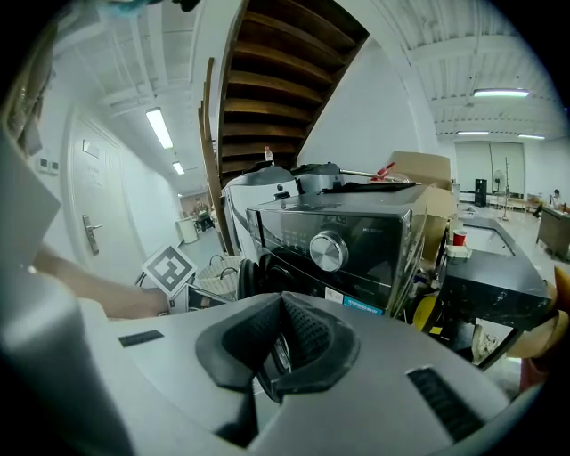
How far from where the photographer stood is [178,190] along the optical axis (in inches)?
135.66

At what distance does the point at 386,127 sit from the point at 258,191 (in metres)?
1.433

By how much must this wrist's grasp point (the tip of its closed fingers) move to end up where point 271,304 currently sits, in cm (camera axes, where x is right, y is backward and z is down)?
(-0.2, 1.6, 0.5)

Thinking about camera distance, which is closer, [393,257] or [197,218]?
[393,257]

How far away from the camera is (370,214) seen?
0.152 meters

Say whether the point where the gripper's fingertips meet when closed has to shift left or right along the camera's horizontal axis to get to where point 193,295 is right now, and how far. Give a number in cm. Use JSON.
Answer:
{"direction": "left", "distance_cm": 13.5}

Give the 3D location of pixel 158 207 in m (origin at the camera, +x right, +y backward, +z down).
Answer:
(-2.781, -2.360, -0.414)

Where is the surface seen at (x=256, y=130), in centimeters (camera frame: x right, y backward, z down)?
(-31.9, -136.7, -111.4)

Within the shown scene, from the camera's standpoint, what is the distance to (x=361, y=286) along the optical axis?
7.00 inches

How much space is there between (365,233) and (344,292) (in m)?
0.115

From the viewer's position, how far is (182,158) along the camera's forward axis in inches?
118.10

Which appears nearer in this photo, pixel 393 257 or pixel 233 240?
pixel 393 257

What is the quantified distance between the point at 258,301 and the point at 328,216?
0.526 ft

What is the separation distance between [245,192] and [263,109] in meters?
1.043

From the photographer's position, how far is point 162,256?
0.522ft

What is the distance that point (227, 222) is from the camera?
126.6 centimetres

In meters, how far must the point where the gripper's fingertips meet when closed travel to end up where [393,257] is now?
0.145

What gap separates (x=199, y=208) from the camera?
3.843 meters

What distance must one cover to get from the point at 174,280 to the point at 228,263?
1137mm

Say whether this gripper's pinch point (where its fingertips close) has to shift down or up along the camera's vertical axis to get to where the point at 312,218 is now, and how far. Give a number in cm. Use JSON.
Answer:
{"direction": "up", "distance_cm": 6.5}

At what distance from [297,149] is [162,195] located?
336.4 cm

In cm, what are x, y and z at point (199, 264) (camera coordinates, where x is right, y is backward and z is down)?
(-142.9, -202.0, 65.4)

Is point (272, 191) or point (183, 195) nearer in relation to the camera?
point (272, 191)

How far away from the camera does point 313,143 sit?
1699 millimetres

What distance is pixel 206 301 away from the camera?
0.619 feet

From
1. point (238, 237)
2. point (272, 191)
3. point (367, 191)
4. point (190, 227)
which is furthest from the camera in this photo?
point (190, 227)

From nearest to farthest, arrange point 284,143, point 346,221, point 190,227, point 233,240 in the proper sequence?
point 346,221, point 233,240, point 284,143, point 190,227
